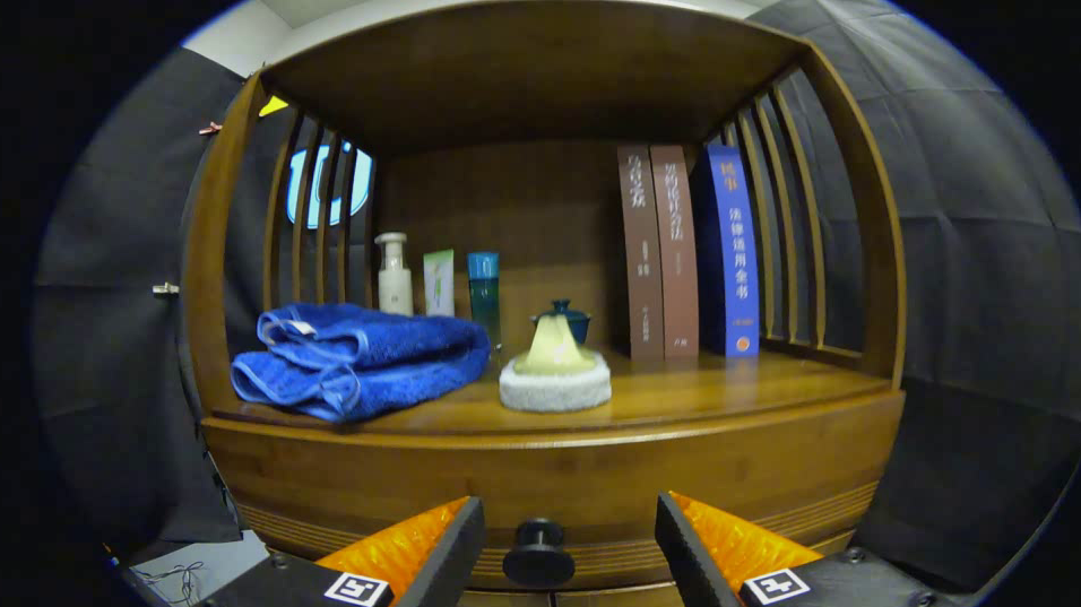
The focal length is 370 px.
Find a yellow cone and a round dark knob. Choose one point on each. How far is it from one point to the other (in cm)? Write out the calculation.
Yellow cone: pixel (554, 374), depth ≈ 22.7 cm
Round dark knob: pixel (538, 553), depth ≈ 15.1 cm
Offset across the image ≈ 9.3 cm
Depth offset = 22.7 − 15.1 = 7.6 cm
Total distance = √(offset across the image² + depth offset²) = √(9.3² + 7.6²) = 12.0 cm
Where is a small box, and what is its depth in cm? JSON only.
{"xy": [439, 280], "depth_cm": 42.4}
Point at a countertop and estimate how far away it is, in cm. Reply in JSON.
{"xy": [721, 386], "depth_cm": 25.5}
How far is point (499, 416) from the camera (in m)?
0.215
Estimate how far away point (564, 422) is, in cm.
20.0
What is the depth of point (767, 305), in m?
0.389
